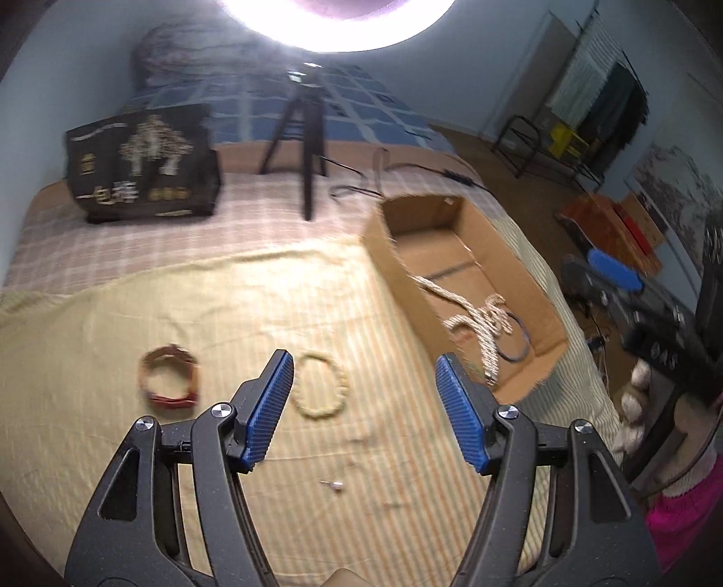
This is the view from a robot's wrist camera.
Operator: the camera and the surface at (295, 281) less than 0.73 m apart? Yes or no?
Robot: Yes.
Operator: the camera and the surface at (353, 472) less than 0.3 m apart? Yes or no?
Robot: Yes.
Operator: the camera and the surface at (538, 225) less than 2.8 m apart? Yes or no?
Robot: Yes.
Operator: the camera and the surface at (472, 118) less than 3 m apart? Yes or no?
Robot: Yes.
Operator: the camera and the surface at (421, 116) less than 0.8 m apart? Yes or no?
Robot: No.
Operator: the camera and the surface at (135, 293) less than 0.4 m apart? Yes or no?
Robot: Yes.
